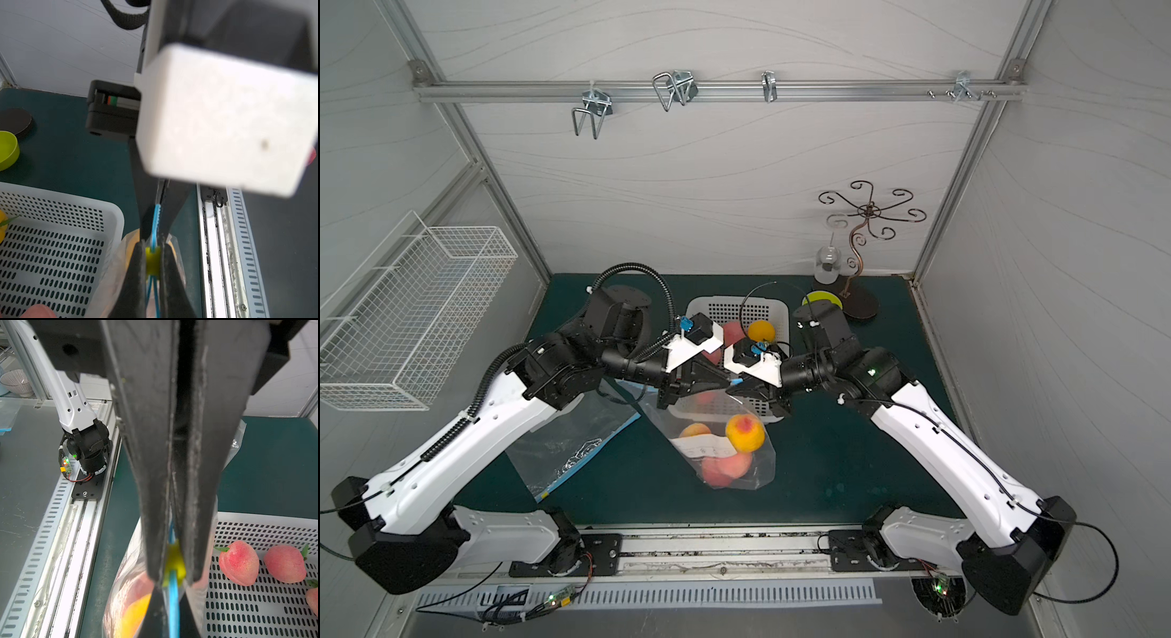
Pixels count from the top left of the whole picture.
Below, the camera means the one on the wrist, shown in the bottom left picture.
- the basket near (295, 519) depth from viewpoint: 345 mm
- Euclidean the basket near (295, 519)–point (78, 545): 448 mm
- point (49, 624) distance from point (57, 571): 80 mm
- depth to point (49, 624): 335 mm
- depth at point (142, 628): 65 mm
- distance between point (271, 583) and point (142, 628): 425 mm
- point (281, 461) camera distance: 589 mm
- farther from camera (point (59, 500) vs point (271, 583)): Point (59, 500)
